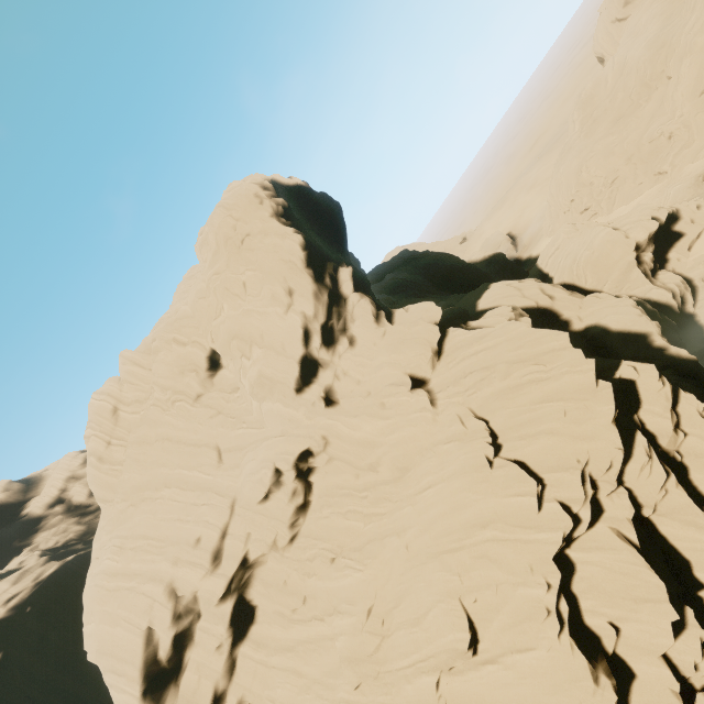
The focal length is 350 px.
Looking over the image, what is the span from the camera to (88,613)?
83.9 ft

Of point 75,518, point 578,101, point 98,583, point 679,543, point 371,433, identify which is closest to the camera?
point 679,543

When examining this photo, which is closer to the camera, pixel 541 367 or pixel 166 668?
pixel 541 367

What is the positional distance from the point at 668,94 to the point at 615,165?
30.4 feet

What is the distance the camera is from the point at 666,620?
14.0 meters

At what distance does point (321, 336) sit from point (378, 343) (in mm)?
4263

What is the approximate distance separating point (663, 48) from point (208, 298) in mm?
67788

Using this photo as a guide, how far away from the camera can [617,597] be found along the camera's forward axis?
48.6 feet

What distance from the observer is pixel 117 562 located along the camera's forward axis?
25891mm

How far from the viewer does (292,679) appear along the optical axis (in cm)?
2341

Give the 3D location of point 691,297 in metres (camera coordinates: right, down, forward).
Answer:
(33.11, -5.31, 34.34)

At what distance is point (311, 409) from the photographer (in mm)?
24688

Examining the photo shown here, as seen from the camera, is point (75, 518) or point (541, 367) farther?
point (75, 518)

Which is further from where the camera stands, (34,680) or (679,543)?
(34,680)

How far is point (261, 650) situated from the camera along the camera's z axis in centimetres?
2516

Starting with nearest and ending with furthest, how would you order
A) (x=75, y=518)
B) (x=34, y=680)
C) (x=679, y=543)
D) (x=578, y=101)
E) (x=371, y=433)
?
1. (x=679, y=543)
2. (x=371, y=433)
3. (x=34, y=680)
4. (x=578, y=101)
5. (x=75, y=518)

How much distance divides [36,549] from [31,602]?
1814cm

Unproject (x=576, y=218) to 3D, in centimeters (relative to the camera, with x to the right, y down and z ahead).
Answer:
(3954, -2349, 6188)

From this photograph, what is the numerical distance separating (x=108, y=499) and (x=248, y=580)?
17.9m

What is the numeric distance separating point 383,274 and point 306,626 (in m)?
47.9

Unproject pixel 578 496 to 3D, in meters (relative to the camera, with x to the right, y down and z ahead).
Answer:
(10.34, 6.61, 16.09)

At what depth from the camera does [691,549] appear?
52.4 ft

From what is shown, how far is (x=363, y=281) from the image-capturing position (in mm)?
27391
